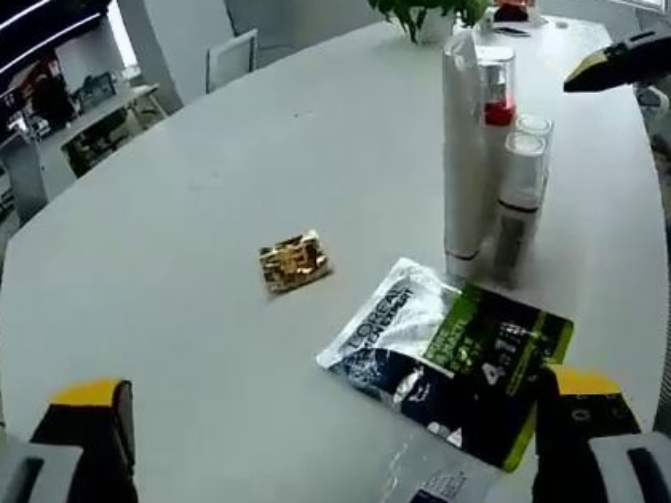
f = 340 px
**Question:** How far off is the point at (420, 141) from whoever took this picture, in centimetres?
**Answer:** About 43.7 cm

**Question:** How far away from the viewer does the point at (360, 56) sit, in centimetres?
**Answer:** About 89.3 cm

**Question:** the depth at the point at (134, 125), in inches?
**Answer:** About 102.4 in

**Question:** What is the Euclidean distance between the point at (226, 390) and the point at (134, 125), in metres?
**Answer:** About 3.225 m

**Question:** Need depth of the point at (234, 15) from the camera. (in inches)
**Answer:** About 109.2 in

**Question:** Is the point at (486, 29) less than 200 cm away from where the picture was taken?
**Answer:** Yes

